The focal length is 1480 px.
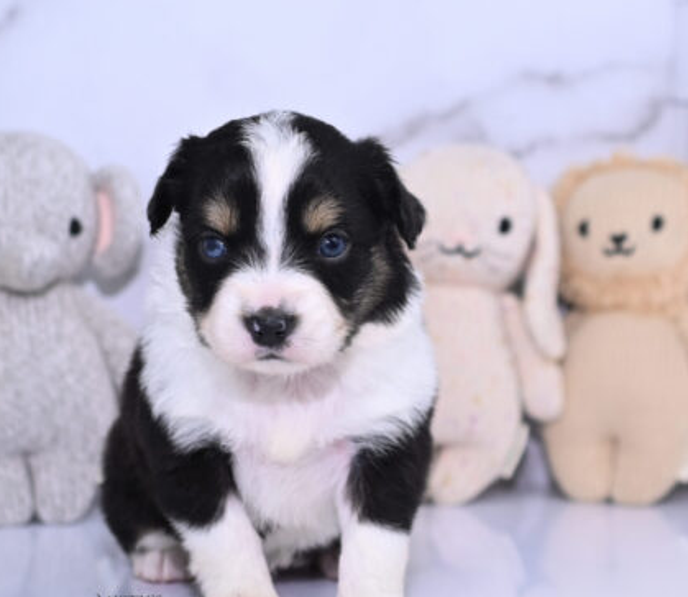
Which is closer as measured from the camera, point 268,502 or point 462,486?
point 268,502

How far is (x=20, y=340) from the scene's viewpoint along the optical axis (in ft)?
8.34

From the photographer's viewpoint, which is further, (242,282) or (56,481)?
(56,481)

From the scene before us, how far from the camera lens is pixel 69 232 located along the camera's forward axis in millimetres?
2557

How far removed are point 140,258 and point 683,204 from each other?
1.01 meters

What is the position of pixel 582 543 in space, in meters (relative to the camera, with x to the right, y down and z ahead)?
(0.40, 0.41, 2.47)

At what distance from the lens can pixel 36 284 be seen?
255cm

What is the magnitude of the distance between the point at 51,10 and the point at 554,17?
0.99m

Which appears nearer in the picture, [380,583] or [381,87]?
[380,583]

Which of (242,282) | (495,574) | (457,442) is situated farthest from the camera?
(457,442)

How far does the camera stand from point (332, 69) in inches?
112

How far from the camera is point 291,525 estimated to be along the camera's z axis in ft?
6.62

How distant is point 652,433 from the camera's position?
9.02 ft

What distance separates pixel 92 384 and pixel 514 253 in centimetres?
80

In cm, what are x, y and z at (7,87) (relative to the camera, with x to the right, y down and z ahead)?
(-61, -38, 269)

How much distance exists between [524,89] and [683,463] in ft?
2.63

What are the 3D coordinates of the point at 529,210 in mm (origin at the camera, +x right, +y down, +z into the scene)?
(339, -160, 2715)

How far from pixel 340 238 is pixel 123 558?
788mm

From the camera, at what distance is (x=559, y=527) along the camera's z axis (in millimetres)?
2600

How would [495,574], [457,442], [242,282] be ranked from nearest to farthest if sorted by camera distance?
[242,282]
[495,574]
[457,442]

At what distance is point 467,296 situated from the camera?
2.75m

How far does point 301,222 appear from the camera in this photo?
5.89 ft

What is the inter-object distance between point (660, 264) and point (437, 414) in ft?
1.66
